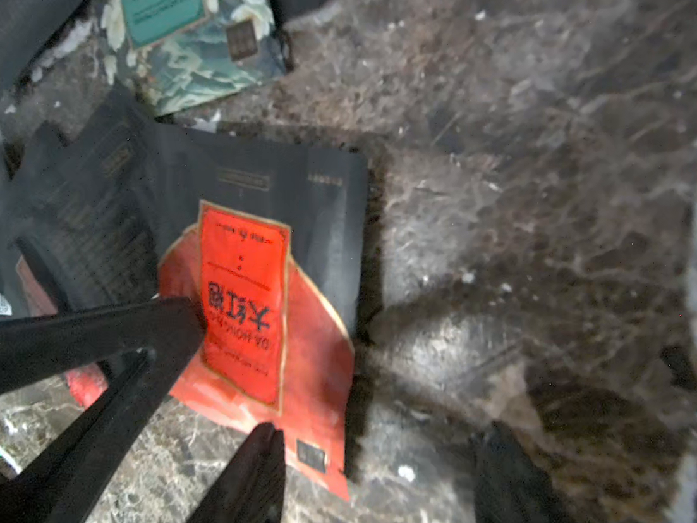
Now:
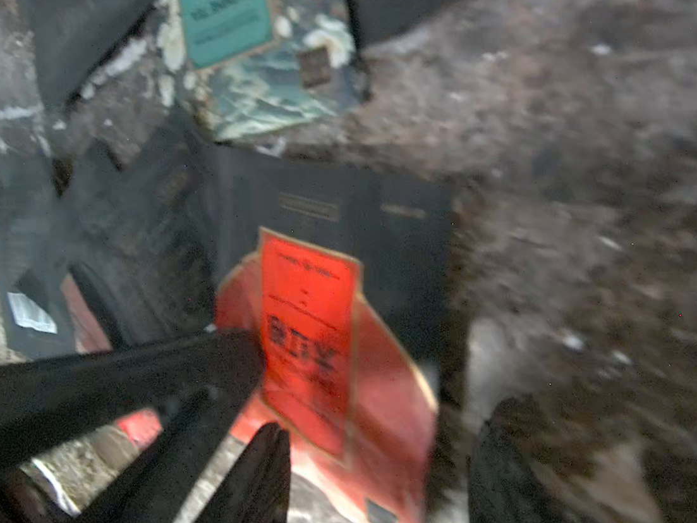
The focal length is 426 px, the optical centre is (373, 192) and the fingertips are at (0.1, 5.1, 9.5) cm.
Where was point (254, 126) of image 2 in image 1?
[192, 99]
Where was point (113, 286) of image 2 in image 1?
[60, 259]
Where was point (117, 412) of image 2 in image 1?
[56, 368]
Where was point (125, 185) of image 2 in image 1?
[69, 160]
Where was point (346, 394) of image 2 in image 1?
[279, 348]
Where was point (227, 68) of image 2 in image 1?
[164, 45]
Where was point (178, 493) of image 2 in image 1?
[118, 445]
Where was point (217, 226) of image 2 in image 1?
[159, 200]
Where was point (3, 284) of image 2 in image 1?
out of view
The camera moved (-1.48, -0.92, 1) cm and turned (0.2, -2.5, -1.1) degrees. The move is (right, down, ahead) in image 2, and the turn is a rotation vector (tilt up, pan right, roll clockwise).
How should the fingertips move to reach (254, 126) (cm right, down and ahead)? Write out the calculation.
Match in image 1: (192, 99)
Lens distortion: small
Without the rotation = (192, 99) rotated by (-0.2, 2.5, 1.1) degrees = (215, 99)
Parallax in x = 215 - 254 = -39 px
Pixels from centre = 215 - 373 = -158 px
Depth = (focal length * move right - pixels from centre * move ahead) / parallax = (426 * (-1.48) - (-158) * 1) / (-39) = (-630.48 - (-158)) / (-39) = -472.48 / (-39) = 12.1 cm
Right of the camera: about -3.4 cm
Down from the camera: about -1.7 cm
Offset = (right, down, depth) - fingertips = (-3.4, -1.7, 12.1) - (0.1, 5.1, 9.5) = (-3.5, -6.8, 2.6) cm
Between the fingers? no
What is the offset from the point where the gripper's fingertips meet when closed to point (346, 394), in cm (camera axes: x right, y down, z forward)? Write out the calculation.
Match in image 1: (279, 348)
Lens distortion: small
Without the rotation = (279, 348) rotated by (-0.2, 2.5, 1.1) degrees = (295, 347)
Parallax in x = 295 - 346 = -51 px
Pixels from centre = 295 - 373 = -78 px
Depth = (focal length * move right - pixels from centre * move ahead) / parallax = (426 * (-1.48) - (-78) * 1) / (-51) = (-630.48 - (-78)) / (-51) = -552.48 / (-51) = 10.8 cm
Right of the camera: about -0.7 cm
Down from the camera: about 4.8 cm
Offset = (right, down, depth) - fingertips = (-0.7, 4.8, 10.8) - (0.1, 5.1, 9.5) = (-0.8, -0.3, 1.3) cm
Between the fingers? maybe
